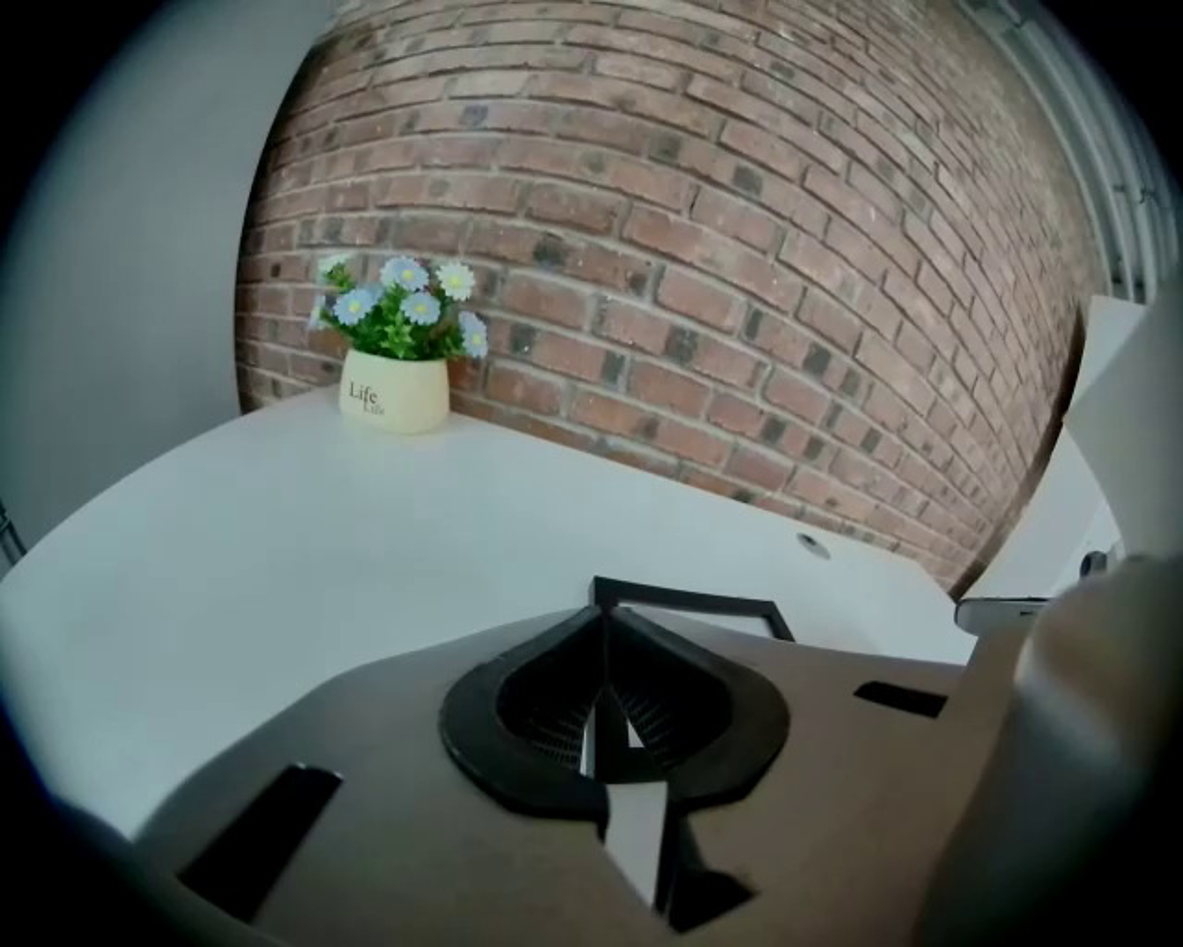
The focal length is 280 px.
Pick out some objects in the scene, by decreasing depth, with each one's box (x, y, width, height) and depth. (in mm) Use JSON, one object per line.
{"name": "potted flower plant", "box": [309, 255, 179, 178], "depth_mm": 200}
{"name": "black rectangular frame", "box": [590, 575, 205, 67], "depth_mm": 162}

